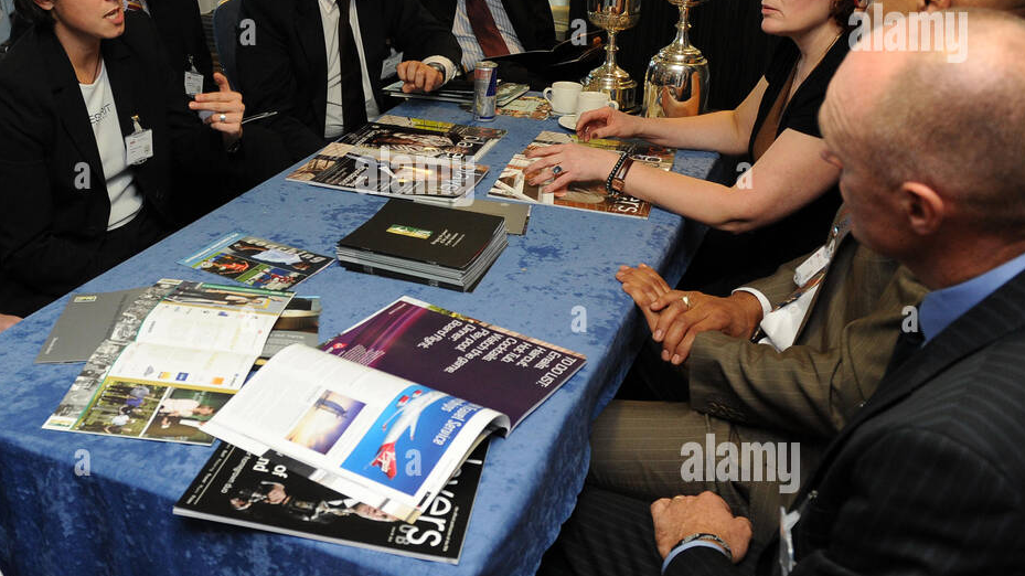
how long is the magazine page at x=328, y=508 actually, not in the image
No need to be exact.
1 foot

